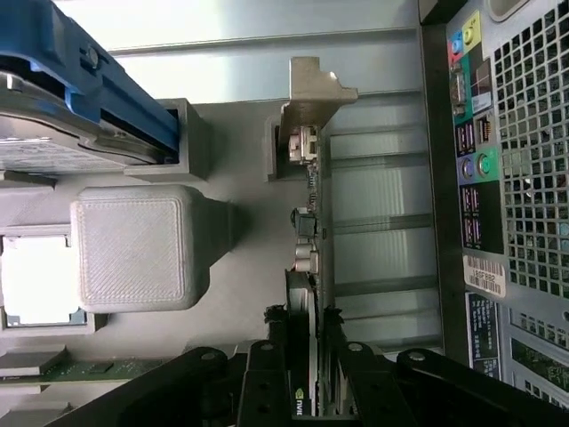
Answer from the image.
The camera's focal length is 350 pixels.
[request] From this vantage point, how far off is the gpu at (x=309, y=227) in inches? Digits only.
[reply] 5.9
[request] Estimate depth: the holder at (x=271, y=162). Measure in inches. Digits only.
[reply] 7.0
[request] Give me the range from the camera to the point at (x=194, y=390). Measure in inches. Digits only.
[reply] 3.6
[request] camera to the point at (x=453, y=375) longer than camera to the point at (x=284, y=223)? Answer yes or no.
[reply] No.
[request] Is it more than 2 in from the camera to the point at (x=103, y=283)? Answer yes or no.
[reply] Yes.
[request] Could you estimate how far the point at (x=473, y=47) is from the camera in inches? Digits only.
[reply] 7.1
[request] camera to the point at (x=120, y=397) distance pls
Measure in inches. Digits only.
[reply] 3.1
